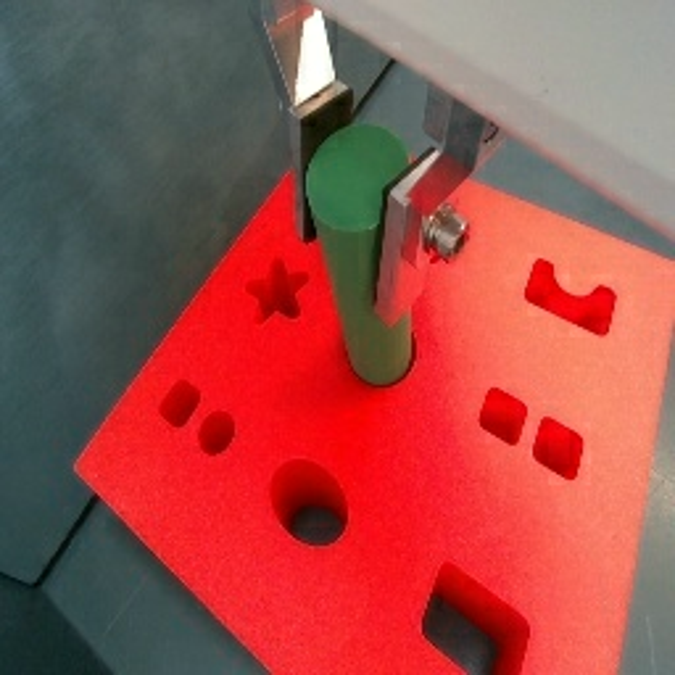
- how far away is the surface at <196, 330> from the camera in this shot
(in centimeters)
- 23.1 centimeters
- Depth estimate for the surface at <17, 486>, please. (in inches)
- 8.7 inches
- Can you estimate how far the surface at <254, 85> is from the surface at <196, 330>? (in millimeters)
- 172 millimeters
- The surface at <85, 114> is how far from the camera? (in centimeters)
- 25.1 centimeters
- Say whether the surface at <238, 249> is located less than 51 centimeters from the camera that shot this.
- Yes
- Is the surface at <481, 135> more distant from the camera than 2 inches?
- Yes
